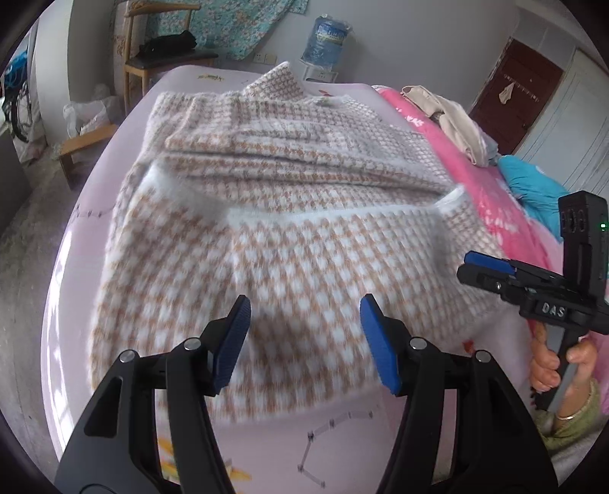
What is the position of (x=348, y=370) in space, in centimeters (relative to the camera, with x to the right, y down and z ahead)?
(2.7, 8.2, 13.2)

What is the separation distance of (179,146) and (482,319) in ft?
1.14

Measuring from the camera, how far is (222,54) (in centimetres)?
113.1

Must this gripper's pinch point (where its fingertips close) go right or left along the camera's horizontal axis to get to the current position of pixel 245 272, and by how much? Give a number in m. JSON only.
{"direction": "left", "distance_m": 0.038}

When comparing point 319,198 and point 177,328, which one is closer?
point 177,328

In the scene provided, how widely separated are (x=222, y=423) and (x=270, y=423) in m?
0.03

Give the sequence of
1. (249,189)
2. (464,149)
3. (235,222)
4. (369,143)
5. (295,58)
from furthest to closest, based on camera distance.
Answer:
(295,58) > (464,149) > (369,143) > (249,189) > (235,222)

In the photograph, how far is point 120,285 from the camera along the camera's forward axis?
0.351ft

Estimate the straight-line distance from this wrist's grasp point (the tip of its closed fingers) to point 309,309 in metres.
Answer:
0.01

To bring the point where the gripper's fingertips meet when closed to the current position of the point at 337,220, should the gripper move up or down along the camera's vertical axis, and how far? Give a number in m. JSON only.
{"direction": "up", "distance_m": 0.052}

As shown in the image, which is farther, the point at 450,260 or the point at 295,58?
the point at 295,58

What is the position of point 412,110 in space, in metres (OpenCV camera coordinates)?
(0.297, -0.368, 0.526)

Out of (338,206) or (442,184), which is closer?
(338,206)

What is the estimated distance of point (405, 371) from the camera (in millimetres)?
66

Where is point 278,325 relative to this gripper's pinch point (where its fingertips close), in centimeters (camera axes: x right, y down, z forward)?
(-1.6, 1.5, 0.4)

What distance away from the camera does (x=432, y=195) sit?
28.8 cm

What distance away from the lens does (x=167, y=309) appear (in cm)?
11.6

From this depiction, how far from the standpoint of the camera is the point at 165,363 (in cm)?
6.6

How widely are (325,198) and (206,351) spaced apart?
0.559 feet

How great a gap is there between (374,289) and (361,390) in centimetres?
7.2

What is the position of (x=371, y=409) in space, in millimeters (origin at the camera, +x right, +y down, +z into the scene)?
(49, 124, 136)

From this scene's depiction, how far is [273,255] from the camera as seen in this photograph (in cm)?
15.6

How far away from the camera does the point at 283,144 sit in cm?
21.4

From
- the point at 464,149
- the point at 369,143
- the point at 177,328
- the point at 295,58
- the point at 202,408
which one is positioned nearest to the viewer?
the point at 202,408

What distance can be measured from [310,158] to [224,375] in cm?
19.6

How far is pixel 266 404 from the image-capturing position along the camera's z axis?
0.373 ft

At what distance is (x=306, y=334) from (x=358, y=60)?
6.781ft
